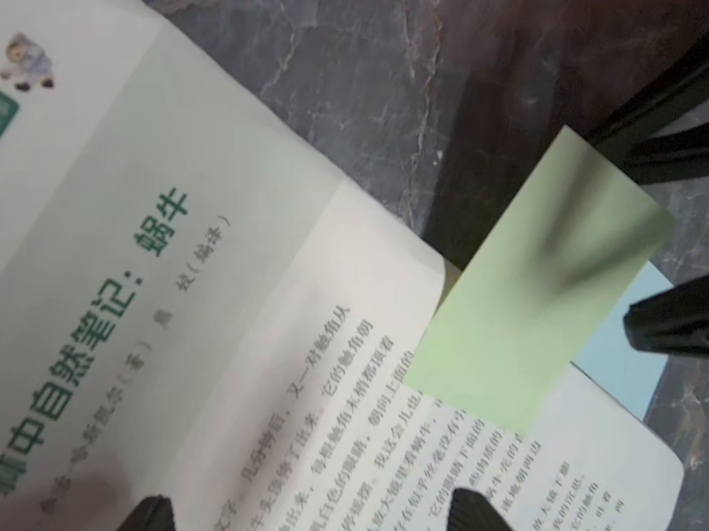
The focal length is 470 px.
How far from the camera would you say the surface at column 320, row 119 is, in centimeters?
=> 11.9 centimeters
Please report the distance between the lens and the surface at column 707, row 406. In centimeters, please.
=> 20.9 centimeters
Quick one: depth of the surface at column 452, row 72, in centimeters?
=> 13.5 centimeters
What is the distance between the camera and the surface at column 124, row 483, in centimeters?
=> 10.6 centimeters
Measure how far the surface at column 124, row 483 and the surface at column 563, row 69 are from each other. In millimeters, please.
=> 166 millimeters
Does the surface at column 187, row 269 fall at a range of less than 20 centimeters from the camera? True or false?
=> True
